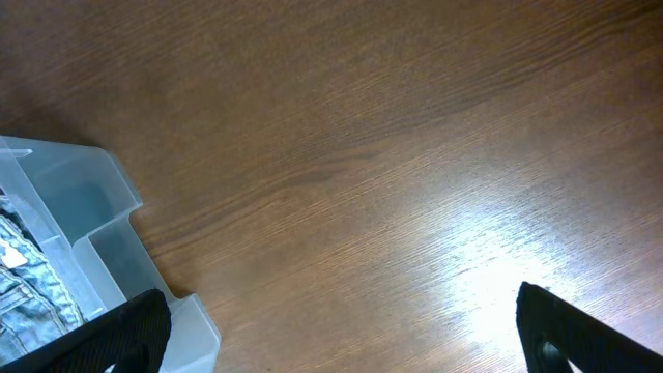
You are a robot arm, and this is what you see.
I'm teleoperating. How do I nudge the gripper in its own frame to get to the denim at (39, 312)?
(A) right 20.7 cm, down 11.1 cm, forward 10.6 cm (B) left 20.7 cm, up 11.1 cm, forward 10.6 cm (C) left 20.7 cm, down 11.1 cm, forward 10.6 cm (D) right 20.7 cm, up 11.1 cm, forward 10.6 cm
Answer:
C
